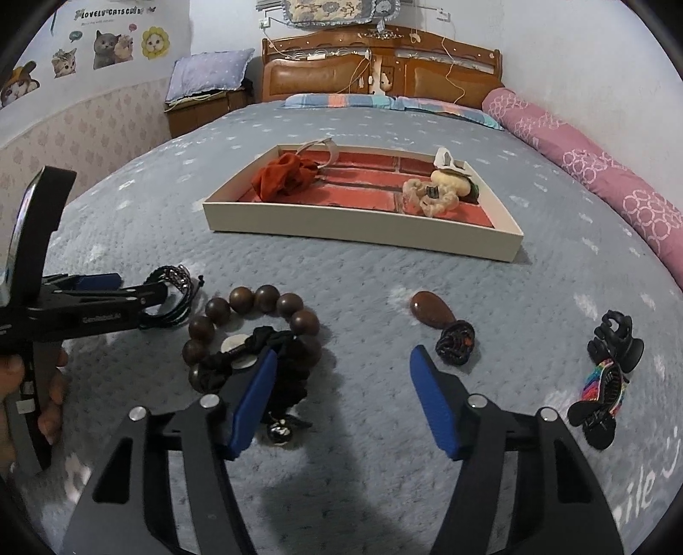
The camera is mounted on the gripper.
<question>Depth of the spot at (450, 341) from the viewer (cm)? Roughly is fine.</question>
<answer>About 15 centimetres.</answer>
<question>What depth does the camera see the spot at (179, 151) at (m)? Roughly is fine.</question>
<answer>The spot at (179, 151) sits about 0.60 metres away.</answer>
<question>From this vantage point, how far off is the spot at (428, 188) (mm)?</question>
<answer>It's roughly 305 millimetres from the lens.</answer>
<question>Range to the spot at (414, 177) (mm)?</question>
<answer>About 382 millimetres.</answer>
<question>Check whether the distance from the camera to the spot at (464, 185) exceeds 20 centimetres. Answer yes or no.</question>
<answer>yes</answer>
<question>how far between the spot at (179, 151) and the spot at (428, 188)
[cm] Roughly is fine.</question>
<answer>Around 71 centimetres, point to point.</answer>
